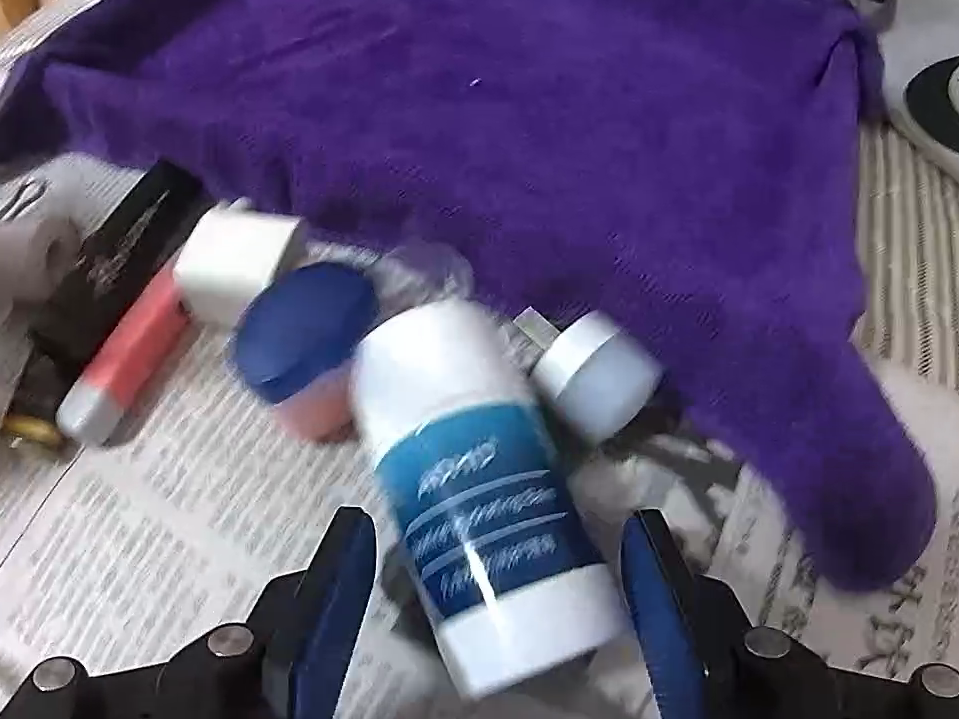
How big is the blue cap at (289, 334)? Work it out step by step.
Physical size ≈ 3.4 cm
Opposite edges: (236, 368), (371, 283)
Apparent size = √((371 − 236)² + (368 − 283)²) = 160 px
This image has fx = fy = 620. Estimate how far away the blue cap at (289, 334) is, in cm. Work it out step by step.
Depth = focal length × physical size / apparent size = 620 × 3.4 / 160 = 13.2 cm
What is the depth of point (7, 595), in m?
0.114
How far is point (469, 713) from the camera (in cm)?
11.4
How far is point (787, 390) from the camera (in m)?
0.126
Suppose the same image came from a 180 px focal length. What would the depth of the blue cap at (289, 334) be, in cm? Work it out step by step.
Depth = focal length × physical size / apparent size = 180 × 3.4 / 160 = 3.8 cm
